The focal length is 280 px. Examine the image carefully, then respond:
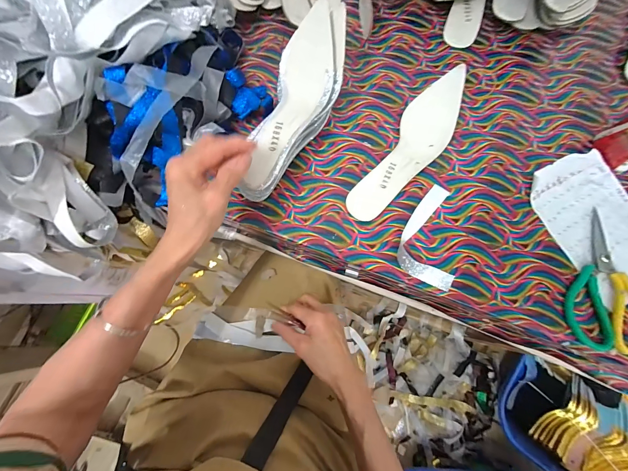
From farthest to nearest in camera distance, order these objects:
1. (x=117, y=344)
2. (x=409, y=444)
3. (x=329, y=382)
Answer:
(x=409, y=444) → (x=329, y=382) → (x=117, y=344)

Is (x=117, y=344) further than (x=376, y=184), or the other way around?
(x=376, y=184)

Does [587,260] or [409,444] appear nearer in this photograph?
[587,260]

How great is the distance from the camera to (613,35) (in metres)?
0.49

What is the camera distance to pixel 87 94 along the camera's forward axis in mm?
363

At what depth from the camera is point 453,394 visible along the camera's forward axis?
99.5 centimetres

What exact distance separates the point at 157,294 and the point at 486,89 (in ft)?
1.85

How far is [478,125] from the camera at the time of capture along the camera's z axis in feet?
1.45

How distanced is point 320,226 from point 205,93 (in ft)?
0.83

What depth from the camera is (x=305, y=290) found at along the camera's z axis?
0.47 metres

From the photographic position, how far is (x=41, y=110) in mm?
317

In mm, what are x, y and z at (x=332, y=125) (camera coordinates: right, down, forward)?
(30, -175, 443)

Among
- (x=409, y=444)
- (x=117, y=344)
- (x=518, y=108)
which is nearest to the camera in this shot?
(x=117, y=344)

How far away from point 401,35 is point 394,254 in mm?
392

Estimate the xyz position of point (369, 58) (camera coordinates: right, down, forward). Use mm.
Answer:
(95, -303, 477)

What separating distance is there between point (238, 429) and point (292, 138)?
0.36 metres

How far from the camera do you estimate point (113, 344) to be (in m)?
0.28

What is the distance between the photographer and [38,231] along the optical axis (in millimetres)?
389

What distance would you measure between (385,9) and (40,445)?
0.73m

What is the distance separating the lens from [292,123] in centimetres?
37.3

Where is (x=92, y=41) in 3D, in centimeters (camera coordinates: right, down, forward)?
(-26.7, -23.4, 33.6)

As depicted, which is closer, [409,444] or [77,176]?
[77,176]

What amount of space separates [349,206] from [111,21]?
0.38 meters
